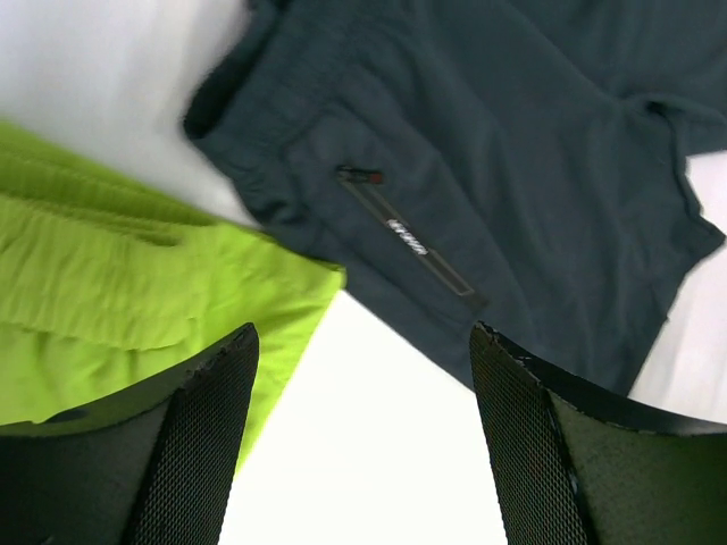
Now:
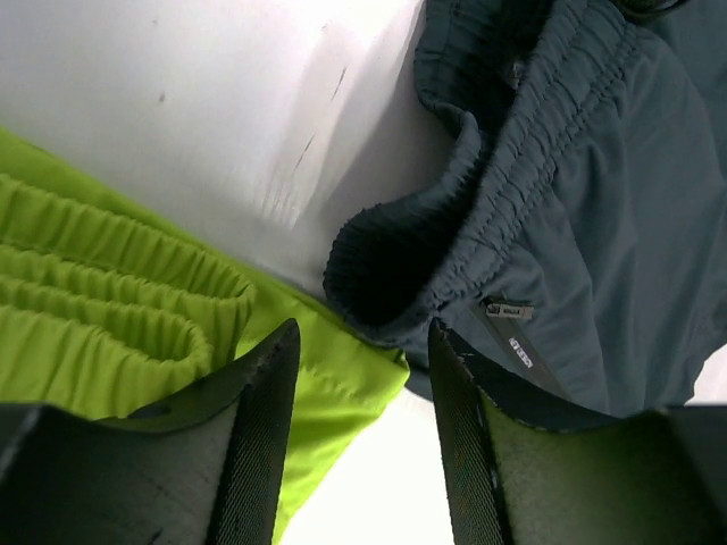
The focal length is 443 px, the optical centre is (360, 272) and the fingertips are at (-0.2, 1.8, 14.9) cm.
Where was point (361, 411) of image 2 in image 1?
[313, 303]
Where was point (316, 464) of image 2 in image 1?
[287, 342]
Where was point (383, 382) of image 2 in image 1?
[323, 280]
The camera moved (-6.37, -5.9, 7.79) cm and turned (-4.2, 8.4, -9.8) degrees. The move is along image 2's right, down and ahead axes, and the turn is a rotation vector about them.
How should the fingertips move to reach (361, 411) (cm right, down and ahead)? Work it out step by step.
In image 1: (313, 303)
Lens distortion: small
With the camera's turn undone = (313, 303) rotated by (4.2, -8.4, 9.8) degrees = (244, 257)
Disparity in y = 257 - 411 = -154 px
Pixels from centre = 257 - 272 = -15 px
Depth = (focal length * move down - pixels from centre * move ahead) / disparity = (443 * (-5.9) - (-15) * 7.79) / (-154) = (-2613.7 - (-116.85)) / (-154) = -2496.85 / (-154) = 16.2 cm
Right of the camera = (x - centre x) * depth / focal length = (361 - 360) * 16.2 / 443 = 0.0 cm
Down from the camera = (y - centre y) * depth / focal length = (411 - 272) * 16.2 / 443 = 5.1 cm
From the fingertips = (right, down, depth) - fingertips = (0.0, 5.1, 16.2) - (-0.2, 1.8, 14.9) = (0.2, 3.3, 1.3) cm
Is that point where the fingertips would close? no
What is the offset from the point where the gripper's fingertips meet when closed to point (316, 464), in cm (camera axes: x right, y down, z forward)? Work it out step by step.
In image 1: (287, 342)
Lens distortion: small
With the camera's turn undone = (287, 342) rotated by (4.2, -8.4, 9.8) degrees = (211, 292)
Disparity in y = 292 - 464 = -172 px
Pixels from centre = 292 - 272 = 20 px
Depth = (focal length * move down - pixels from centre * move ahead) / disparity = (443 * (-5.9) - 20 * 7.79) / (-172) = (-2613.7 - 155.8) / (-172) = -2769.5 / (-172) = 16.1 cm
Right of the camera = (x - centre x) * depth / focal length = (316 - 360) * 16.1 / 443 = -1.6 cm
Down from the camera = (y - centre y) * depth / focal length = (464 - 272) * 16.1 / 443 = 7.0 cm
From the fingertips = (right, down, depth) - fingertips = (-1.6, 7.0, 16.1) - (-0.2, 1.8, 14.9) = (-1.4, 5.2, 1.2) cm
Is that point where the fingertips would close? no
